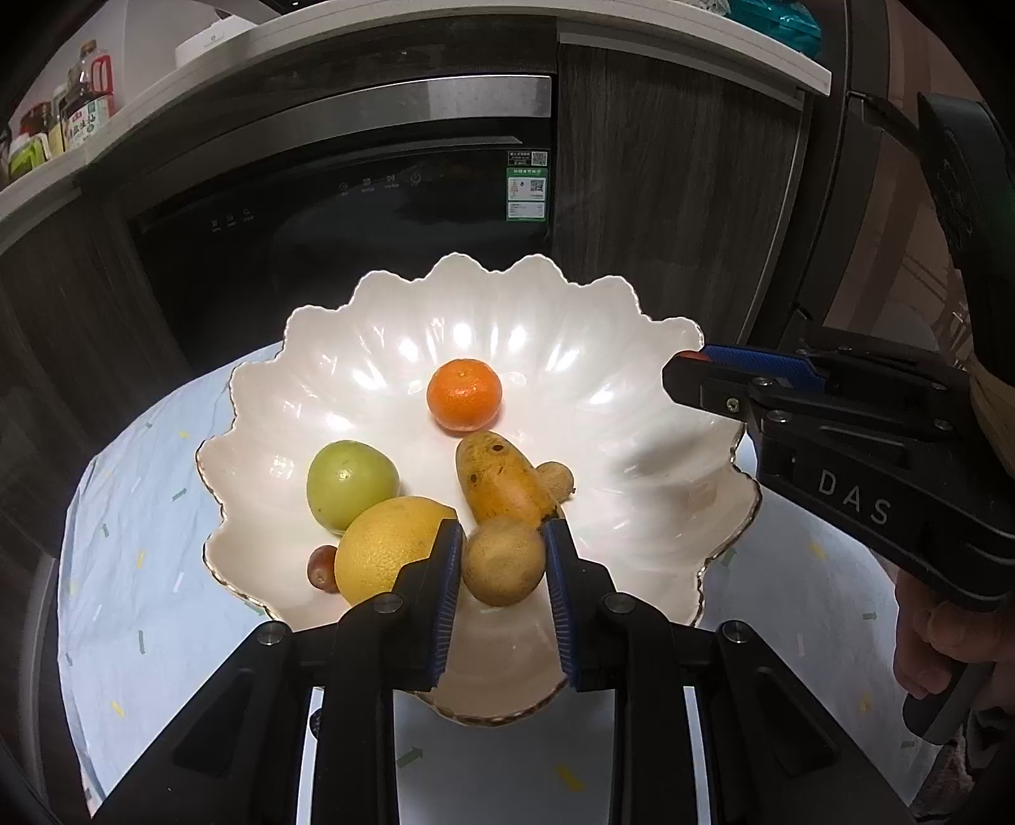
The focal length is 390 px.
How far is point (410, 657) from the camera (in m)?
0.066
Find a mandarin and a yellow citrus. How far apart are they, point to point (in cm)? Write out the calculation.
Mandarin: at (465, 395), depth ~ 21.9 cm
Yellow citrus: at (387, 549), depth ~ 13.5 cm
Offset across the image ~ 6.7 cm
Depth offset = 21.9 - 13.5 = 8.4 cm
Distance = sqrt(offset across the image**2 + depth offset**2) = sqrt(6.7**2 + 8.4**2) = 10.7 cm
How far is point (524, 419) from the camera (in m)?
0.248
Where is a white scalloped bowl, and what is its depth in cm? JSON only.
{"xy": [508, 305], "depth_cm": 27.5}
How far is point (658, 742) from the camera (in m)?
0.041
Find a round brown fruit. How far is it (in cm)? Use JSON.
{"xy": [503, 562], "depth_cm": 10.0}
